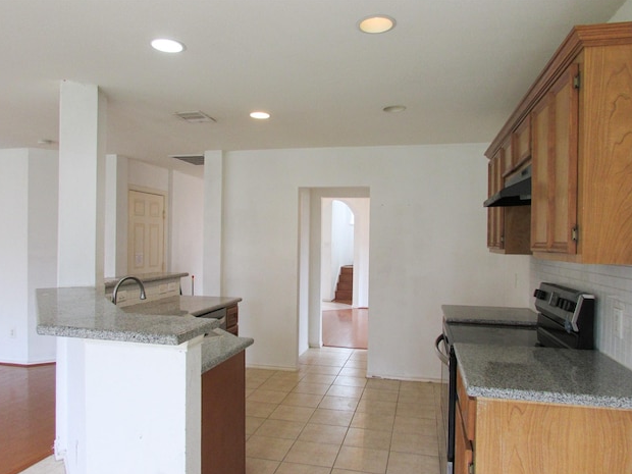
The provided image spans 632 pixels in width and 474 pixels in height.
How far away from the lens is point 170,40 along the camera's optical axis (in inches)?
82.7

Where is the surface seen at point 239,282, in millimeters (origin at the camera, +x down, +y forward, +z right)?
(524, 4854, -879)

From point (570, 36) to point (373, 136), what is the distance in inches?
103

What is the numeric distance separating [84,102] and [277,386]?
2.97 metres

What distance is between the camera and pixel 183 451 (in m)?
1.37

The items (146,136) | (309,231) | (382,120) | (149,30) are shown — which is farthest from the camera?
(309,231)

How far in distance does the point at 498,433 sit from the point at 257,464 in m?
1.80

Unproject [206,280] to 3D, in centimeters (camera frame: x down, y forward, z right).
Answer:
(50, 489, -126)

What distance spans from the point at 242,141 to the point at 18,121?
76.4 inches

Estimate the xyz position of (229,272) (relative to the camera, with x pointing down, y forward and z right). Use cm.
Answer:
(41, 488, -99)

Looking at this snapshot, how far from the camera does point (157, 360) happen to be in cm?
137

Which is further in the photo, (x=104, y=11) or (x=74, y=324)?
(x=104, y=11)

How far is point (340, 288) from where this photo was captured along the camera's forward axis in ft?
36.5

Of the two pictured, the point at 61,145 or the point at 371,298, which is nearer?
the point at 61,145

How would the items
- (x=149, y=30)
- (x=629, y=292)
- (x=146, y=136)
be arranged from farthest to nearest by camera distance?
(x=146, y=136)
(x=149, y=30)
(x=629, y=292)

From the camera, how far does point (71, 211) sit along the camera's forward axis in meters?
2.70

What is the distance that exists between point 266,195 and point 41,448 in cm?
300

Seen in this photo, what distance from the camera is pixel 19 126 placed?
153 inches

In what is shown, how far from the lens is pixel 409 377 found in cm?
442

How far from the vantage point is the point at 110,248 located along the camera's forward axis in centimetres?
514

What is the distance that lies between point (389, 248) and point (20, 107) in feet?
11.3

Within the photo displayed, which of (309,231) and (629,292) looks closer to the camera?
(629,292)

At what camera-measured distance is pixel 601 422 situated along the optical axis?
54.1 inches
